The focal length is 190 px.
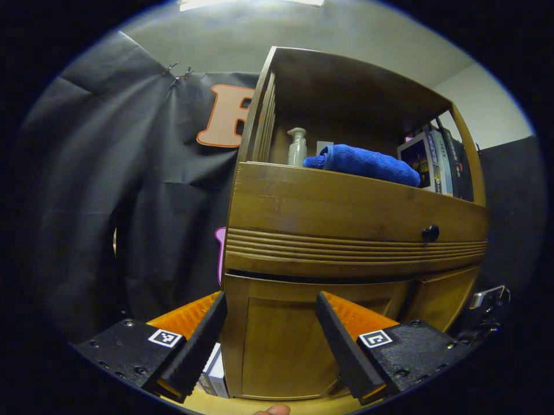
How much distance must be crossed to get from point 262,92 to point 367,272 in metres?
0.350

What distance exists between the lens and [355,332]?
0.078m

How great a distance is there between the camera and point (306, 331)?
20.0 cm

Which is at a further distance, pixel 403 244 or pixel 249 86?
pixel 249 86

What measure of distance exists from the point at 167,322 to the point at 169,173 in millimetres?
539

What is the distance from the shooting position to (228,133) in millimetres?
571

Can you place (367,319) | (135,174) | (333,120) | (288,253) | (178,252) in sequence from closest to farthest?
(367,319)
(288,253)
(135,174)
(178,252)
(333,120)

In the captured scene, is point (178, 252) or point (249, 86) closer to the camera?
point (178, 252)

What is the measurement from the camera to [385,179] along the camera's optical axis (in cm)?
23.7

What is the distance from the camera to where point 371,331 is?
2.88 inches

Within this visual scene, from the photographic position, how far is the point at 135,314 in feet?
1.196

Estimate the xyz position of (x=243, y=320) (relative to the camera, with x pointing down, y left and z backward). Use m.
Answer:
(0.165, 0.042, -0.194)

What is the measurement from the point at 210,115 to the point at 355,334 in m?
0.739

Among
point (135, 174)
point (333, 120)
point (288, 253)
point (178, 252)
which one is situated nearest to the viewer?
point (288, 253)

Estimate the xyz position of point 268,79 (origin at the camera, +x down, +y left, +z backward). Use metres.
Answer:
(-0.288, 0.016, -0.283)

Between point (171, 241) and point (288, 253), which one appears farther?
point (171, 241)

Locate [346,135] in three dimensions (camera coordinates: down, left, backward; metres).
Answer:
(-0.299, -0.254, -0.590)

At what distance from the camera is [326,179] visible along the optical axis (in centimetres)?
20.5

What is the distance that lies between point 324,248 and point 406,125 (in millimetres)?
661

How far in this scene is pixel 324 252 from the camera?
19.4 cm

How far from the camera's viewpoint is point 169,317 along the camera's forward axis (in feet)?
0.278

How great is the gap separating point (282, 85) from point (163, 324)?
64.0cm

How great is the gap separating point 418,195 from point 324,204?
0.147 metres
